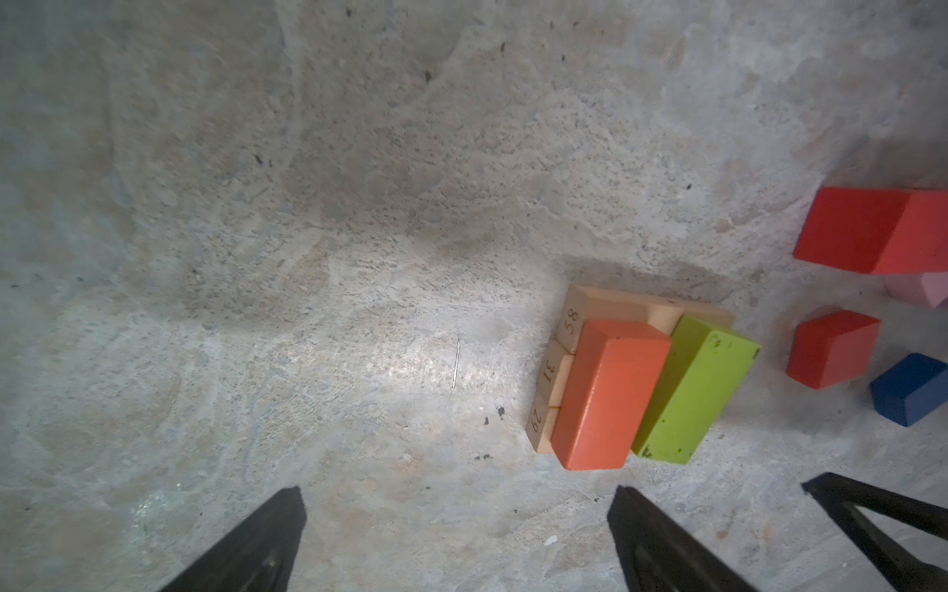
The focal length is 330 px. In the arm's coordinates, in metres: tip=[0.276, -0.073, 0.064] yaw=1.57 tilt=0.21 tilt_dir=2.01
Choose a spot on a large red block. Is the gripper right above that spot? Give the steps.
Large red block: pixel (623, 350)
Where the gripper would land: (432, 383)
Gap right in the image ≈ 0.069 m
Gap up in the image ≈ 0.023 m
Image right, in the arm's axes = (cos(yaw), sin(yaw)) = (cos(1.57), sin(1.57)) = (0.001, 1.000)
Image up, in the arm's axes = (-sin(yaw), cos(yaw)) = (-1.000, 0.001)
Move = gap right * image right + gap up * image up = 0.069 * (0.001, 1.000) + 0.023 * (-1.000, 0.001) = (-0.023, 0.069) m
Goal = tip + move = (0.276, -0.073) + (-0.023, 0.069) = (0.253, -0.004) m
Distance to move = sqrt((-0.023)^2 + 0.069^2) = 0.073 m
Lined up (within 0.02 m)? 0.073 >= 0.02, so no
